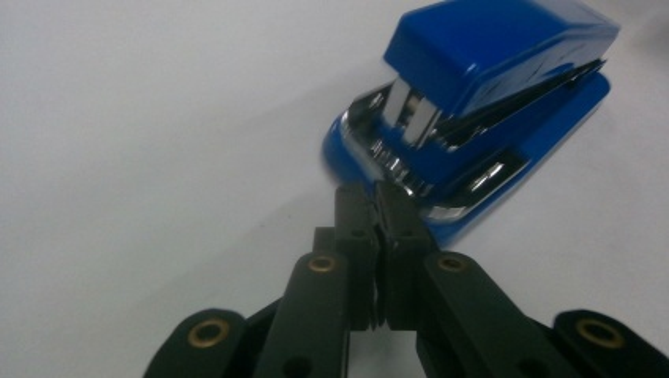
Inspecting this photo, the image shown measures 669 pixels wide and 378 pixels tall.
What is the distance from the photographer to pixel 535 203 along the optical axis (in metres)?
0.127

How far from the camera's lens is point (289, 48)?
15.5cm

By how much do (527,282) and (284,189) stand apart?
85 millimetres

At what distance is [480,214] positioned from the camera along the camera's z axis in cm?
11.4

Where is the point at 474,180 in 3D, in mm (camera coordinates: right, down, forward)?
(44, -3, 109)

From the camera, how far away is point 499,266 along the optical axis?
112 millimetres

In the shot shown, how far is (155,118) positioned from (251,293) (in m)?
0.075

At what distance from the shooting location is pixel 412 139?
0.098 m

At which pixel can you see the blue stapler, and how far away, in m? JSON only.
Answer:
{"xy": [480, 101], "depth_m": 0.083}

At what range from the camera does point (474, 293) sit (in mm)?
59

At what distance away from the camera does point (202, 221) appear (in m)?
0.107

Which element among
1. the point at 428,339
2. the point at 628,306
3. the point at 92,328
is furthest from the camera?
the point at 628,306

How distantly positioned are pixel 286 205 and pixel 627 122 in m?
0.162

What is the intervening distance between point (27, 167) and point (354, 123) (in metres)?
0.106

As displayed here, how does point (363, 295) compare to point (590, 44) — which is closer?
point (363, 295)

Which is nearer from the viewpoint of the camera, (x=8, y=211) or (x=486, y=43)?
(x=486, y=43)

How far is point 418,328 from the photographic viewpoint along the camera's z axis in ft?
0.232

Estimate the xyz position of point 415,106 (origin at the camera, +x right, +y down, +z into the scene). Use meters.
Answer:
(0.021, -0.022, 0.091)
